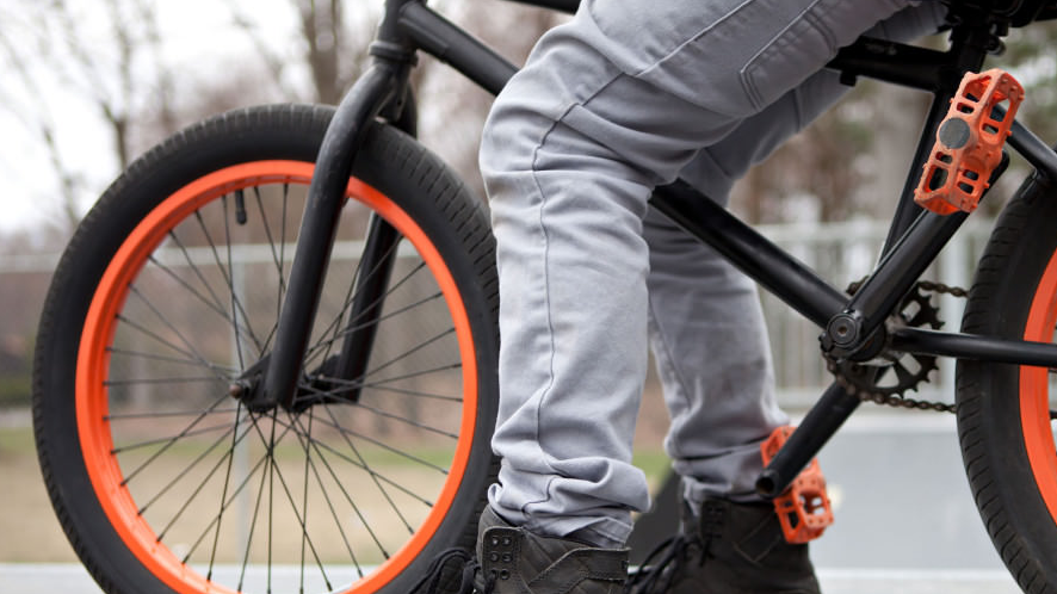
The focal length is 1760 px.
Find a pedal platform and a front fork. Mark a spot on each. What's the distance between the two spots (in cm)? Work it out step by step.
Pedal platform: at (969, 143), depth ≈ 130.1 cm
Front fork: at (316, 258), depth ≈ 152.6 cm
Gap in the image plane ≈ 53.1 cm
Depth gap = 152.6 - 130.1 = 22.5 cm
Total distance = sqrt(gap in the image plane^2 + depth gap^2) = sqrt(53.1^2 + 22.5^2) = 57.7 cm
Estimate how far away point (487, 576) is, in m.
1.304
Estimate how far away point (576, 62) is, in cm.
129.4
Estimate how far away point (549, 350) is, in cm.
128.6
